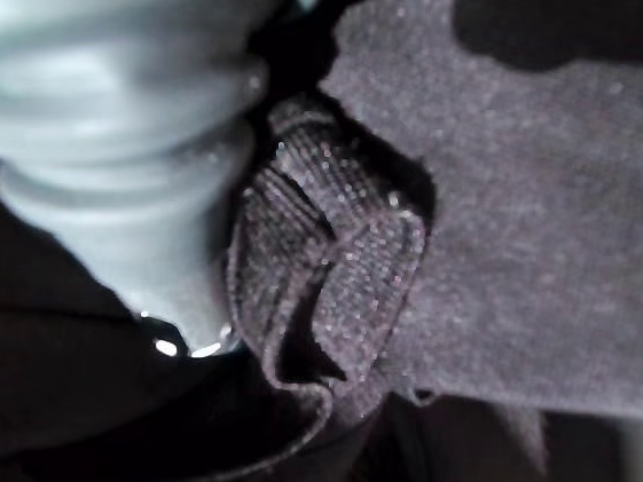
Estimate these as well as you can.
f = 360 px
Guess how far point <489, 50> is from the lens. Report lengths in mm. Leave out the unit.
67
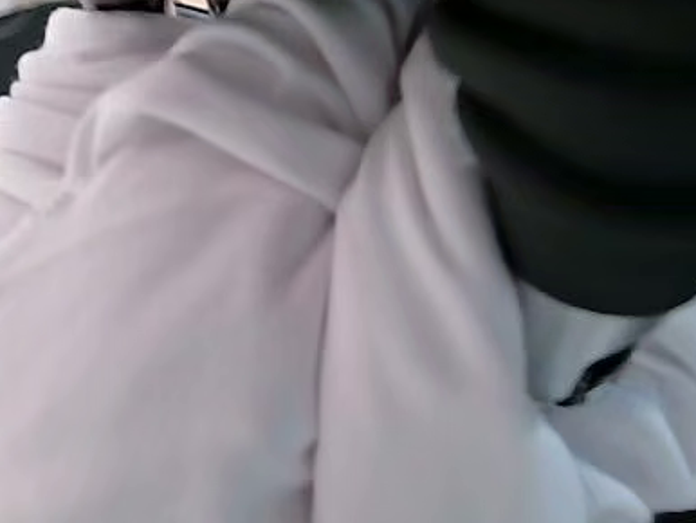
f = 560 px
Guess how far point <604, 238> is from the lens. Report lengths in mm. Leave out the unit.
70
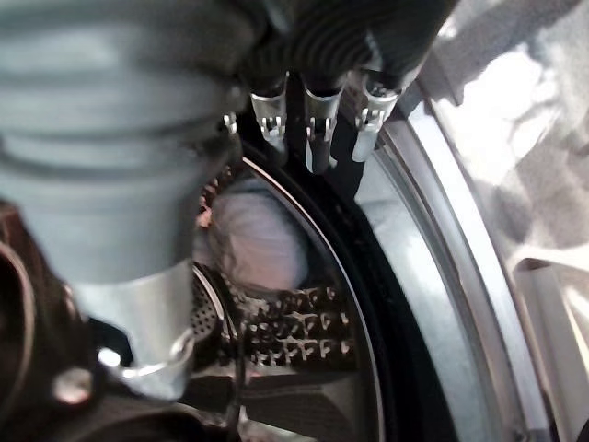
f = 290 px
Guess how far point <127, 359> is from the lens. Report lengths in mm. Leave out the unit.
78
